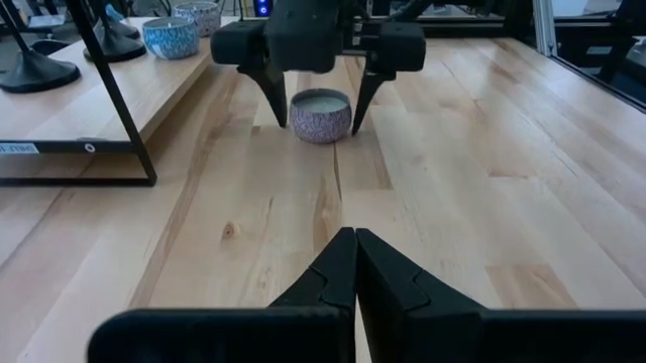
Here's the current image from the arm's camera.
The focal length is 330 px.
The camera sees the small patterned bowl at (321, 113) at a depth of 12.0 in.
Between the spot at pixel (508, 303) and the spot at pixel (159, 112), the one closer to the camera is the spot at pixel (508, 303).
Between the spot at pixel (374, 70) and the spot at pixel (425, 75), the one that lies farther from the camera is the spot at pixel (425, 75).
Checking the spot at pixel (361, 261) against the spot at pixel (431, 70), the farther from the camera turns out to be the spot at pixel (431, 70).
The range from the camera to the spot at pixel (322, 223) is 9.6 in.
